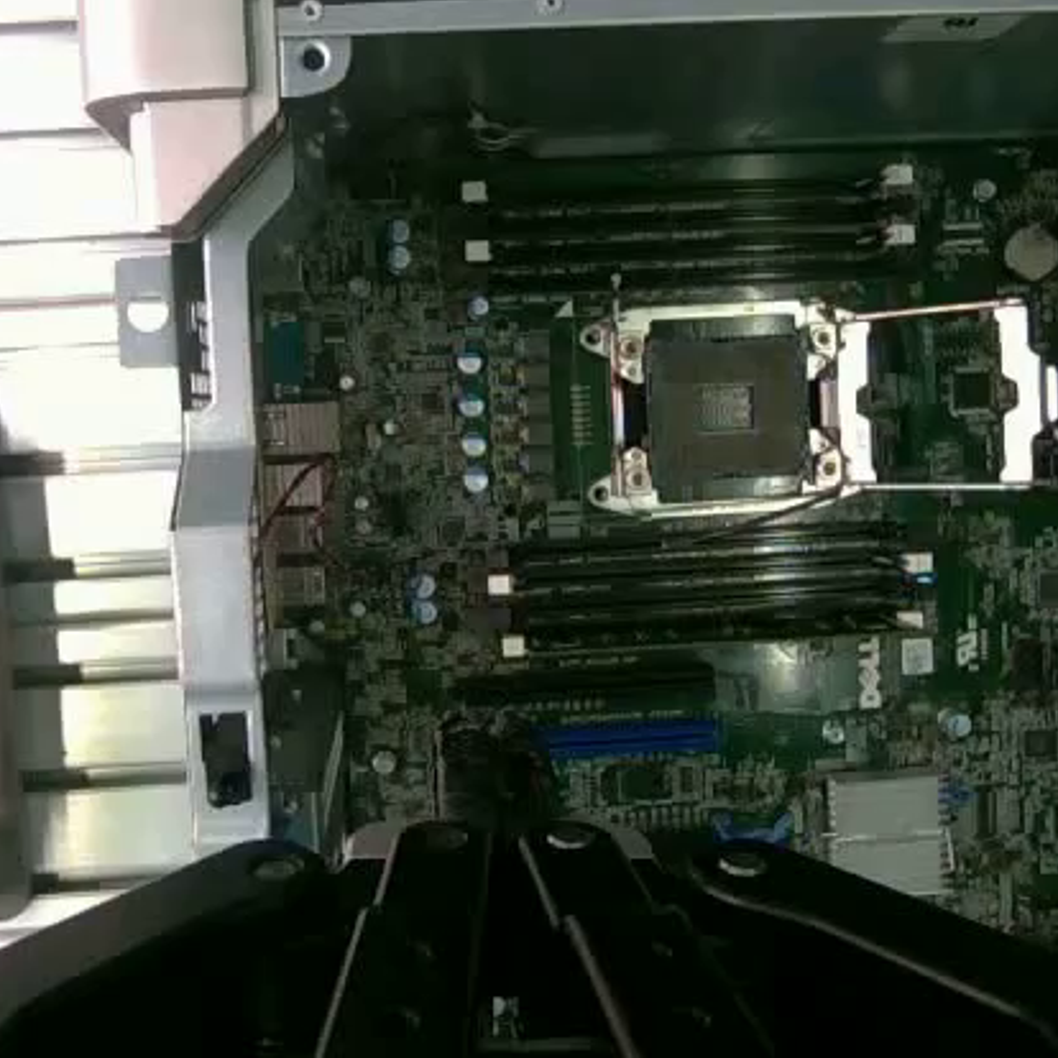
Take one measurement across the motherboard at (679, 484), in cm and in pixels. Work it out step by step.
Physical size ≈ 24.4 cm
Endpoints: (678, 837), (681, 160)
Size in the image = √((681 - 678)² + (837 - 160)²) = 677 px
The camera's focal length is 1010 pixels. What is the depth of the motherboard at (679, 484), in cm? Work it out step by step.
Depth = focal length · physical size / size in the image = 1010 · 24.4 / 677 = 36.4 cm
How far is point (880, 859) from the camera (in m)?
0.365
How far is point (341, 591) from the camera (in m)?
0.357
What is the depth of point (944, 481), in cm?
36.3
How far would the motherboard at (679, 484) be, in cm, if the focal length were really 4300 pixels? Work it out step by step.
Depth = focal length · physical size / size in the image = 4300 · 24.4 / 677 = 155.0 cm
